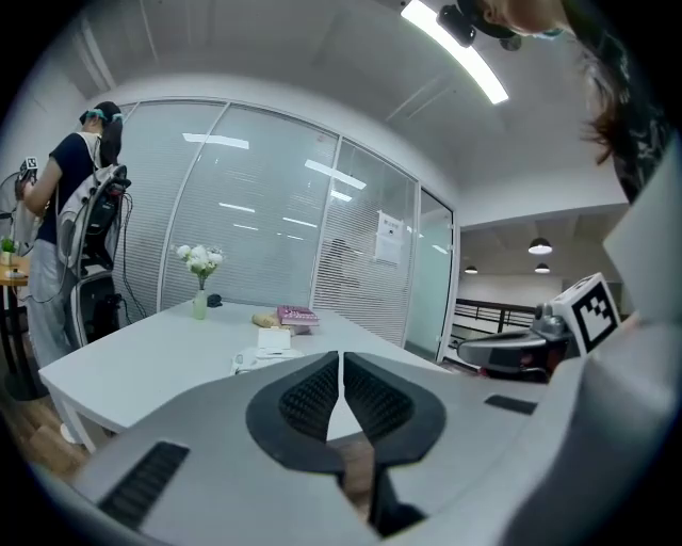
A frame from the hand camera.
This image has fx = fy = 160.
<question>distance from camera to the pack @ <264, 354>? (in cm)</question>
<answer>The camera is 34 centimetres from the pack @ <264, 354>.</answer>
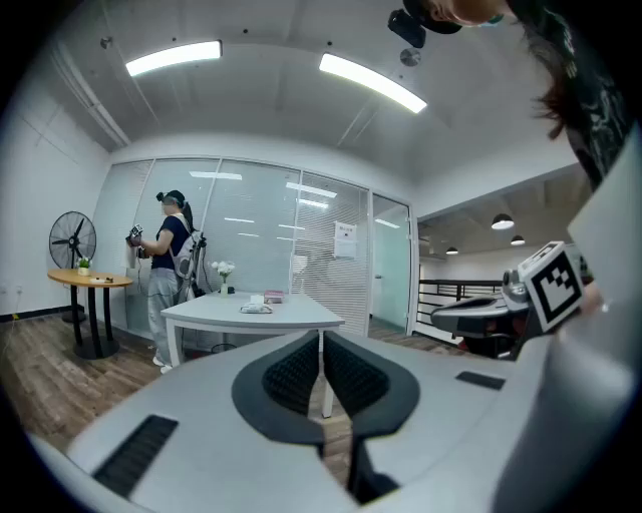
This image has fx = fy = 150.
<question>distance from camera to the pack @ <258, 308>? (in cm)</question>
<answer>The camera is 85 centimetres from the pack @ <258, 308>.</answer>
